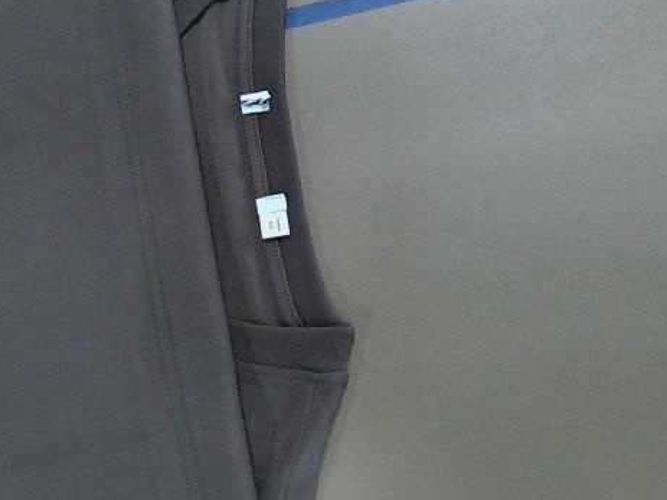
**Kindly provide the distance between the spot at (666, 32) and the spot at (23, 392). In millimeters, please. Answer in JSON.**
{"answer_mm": 320}

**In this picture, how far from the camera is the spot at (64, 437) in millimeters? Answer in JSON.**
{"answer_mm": 304}

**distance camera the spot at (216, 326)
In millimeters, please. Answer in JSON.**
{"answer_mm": 289}

